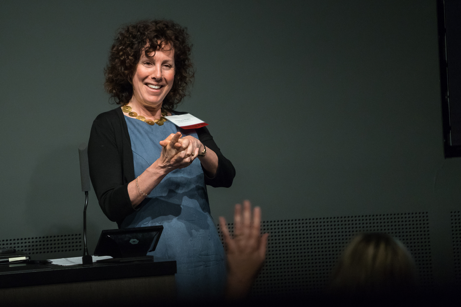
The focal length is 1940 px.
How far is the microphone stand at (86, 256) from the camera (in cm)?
558.0
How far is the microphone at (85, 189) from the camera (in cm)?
587.7
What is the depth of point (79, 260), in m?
5.713
